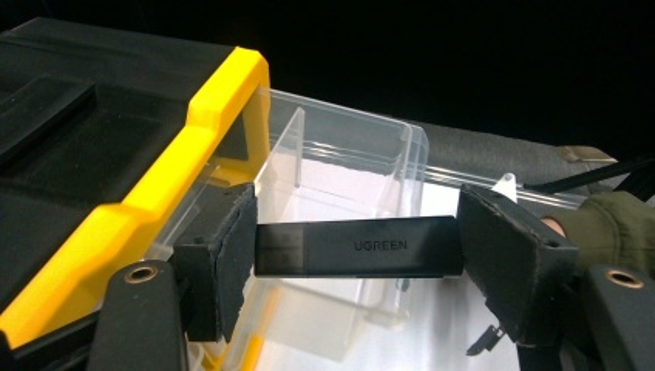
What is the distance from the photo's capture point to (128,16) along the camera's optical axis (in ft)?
3.72

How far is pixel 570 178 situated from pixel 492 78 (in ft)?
1.80

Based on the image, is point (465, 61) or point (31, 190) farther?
point (465, 61)

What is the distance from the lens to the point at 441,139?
4.994 feet

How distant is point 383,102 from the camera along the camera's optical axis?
1472mm

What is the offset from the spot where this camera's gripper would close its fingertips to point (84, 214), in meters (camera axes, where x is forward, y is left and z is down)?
(0.007, 0.098, 0.003)

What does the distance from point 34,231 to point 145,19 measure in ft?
4.83

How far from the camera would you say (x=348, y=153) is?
0.23 metres

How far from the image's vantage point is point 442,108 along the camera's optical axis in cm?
146.1

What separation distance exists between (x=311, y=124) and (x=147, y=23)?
142.9cm

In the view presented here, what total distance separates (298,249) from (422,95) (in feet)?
4.76

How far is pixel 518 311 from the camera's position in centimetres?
6.6

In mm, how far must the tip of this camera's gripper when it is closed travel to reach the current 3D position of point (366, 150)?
116

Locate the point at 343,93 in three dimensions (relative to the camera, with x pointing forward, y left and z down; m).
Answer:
(1.454, -0.069, -0.400)

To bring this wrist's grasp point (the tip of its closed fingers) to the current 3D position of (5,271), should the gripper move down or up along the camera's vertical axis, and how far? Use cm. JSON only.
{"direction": "down", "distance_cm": 2.0}

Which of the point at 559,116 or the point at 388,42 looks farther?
the point at 559,116

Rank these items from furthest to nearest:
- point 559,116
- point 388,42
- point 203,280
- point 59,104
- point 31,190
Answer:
point 559,116
point 388,42
point 59,104
point 31,190
point 203,280

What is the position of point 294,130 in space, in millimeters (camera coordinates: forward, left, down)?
(202, 20, -33)

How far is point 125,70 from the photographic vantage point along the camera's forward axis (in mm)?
176

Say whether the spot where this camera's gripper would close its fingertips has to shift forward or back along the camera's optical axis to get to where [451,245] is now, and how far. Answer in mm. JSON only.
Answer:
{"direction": "back", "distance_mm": 29}

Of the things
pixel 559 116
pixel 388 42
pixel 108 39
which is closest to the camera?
pixel 108 39

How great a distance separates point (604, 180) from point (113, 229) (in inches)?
69.12

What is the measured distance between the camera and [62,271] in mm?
105

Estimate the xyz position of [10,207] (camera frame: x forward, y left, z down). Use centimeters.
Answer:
(12.2, 11.6, 0.8)

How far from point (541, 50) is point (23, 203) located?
1.50 meters

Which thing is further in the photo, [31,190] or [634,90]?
[634,90]

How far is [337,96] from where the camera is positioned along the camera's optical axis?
1.47 m
